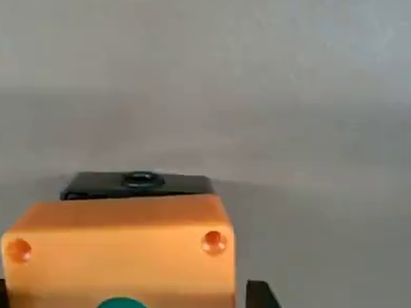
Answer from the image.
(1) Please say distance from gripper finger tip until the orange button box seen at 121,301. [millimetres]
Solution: 25
